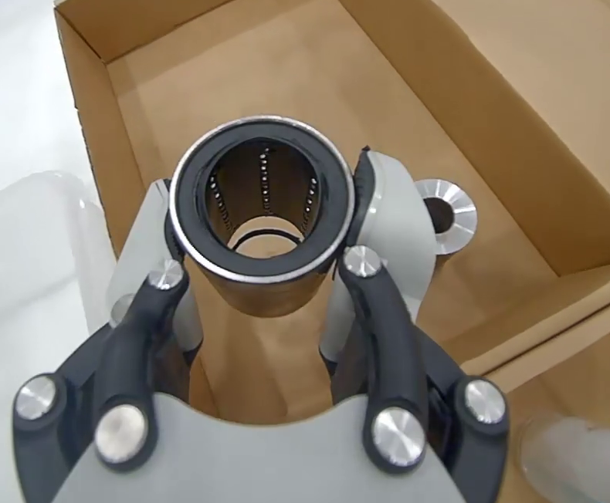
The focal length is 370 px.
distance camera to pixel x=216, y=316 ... 0.23 m
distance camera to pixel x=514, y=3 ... 0.21 m
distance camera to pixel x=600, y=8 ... 0.26 m
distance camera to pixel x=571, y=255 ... 0.20 m
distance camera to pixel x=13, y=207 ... 0.16 m
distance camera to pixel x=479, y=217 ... 0.23 m
